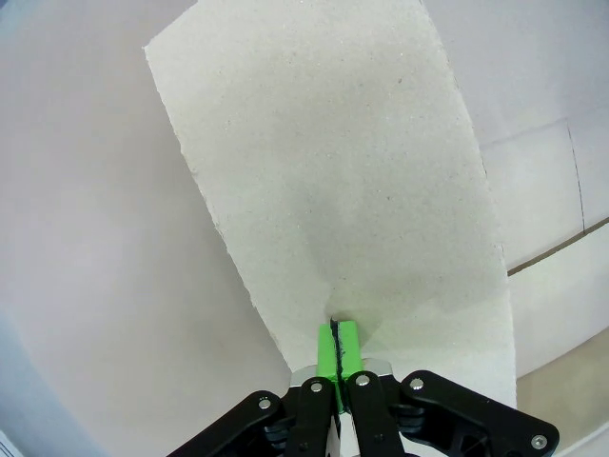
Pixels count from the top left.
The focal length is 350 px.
What is the distance between the camera and pixel [69, 26]?
(A) 375mm
(B) 192mm
(C) 1437mm
(D) 734mm
(B)
How far does the camera sit from pixel [592, 225]?
(A) 317mm
(B) 137mm
(C) 90mm
(D) 208mm
(D)
How do pixel [122, 419] and pixel [457, 238] compare, which is closer to the camera?
(A) pixel [457, 238]
(B) pixel [122, 419]
(A)
Which sits closer to the camera, pixel [186, 302] or pixel [291, 42], in this frame?
(A) pixel [291, 42]
(B) pixel [186, 302]
(A)
So how far away from us is pixel [423, 214] in this picture?
(A) 118mm
(B) 209mm
(C) 664mm
(D) 373mm
(A)
